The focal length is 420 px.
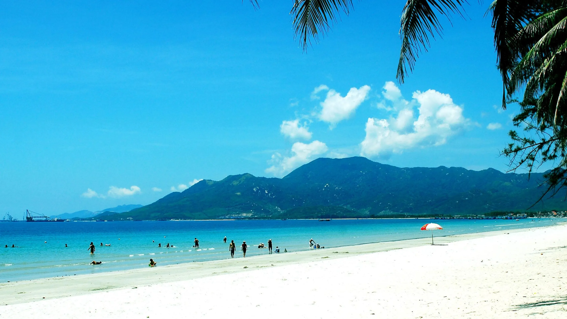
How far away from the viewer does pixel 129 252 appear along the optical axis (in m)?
47.3

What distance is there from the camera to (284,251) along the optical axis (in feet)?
139

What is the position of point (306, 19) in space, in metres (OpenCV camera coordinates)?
(0.26, -1.56, 4.68)

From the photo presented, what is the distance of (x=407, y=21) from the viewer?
4.96 meters

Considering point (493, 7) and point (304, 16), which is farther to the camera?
point (493, 7)

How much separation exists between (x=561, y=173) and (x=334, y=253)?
75.9 ft

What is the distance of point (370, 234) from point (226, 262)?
166 ft

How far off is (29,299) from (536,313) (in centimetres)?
1719

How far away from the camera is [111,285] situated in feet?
65.7

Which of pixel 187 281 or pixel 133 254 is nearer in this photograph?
pixel 187 281

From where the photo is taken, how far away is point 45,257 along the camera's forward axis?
4356 cm

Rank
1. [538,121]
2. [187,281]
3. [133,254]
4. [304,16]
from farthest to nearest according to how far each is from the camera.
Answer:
1. [133,254]
2. [187,281]
3. [538,121]
4. [304,16]

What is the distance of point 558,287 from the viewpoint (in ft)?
30.8

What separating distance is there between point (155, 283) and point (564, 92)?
57.0 feet

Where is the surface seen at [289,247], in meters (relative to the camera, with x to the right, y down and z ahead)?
(0.70, 10.24, 48.62)

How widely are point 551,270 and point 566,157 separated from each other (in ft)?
11.2

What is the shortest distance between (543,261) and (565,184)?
460cm

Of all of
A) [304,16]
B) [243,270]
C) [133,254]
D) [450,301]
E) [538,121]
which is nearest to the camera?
[304,16]

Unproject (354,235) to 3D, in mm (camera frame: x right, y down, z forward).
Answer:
(12589, 13345, 74000)

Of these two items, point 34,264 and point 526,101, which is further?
point 34,264

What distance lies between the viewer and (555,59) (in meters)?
8.47

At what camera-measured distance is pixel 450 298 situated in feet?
30.6

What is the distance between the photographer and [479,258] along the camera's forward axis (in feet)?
60.7
